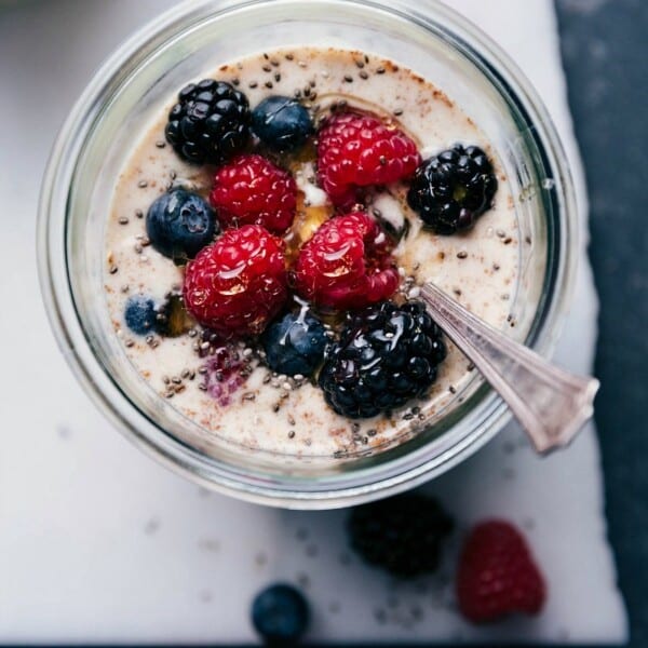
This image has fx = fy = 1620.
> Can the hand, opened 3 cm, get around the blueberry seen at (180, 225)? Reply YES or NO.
YES
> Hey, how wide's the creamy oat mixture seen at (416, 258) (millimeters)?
About 89 mm
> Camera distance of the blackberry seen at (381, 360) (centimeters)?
About 32.7 cm
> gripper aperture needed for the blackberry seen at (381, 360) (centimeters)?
About 2.2 cm
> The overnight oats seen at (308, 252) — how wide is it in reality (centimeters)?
About 8.9 cm
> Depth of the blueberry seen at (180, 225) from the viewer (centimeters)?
About 34.3 cm
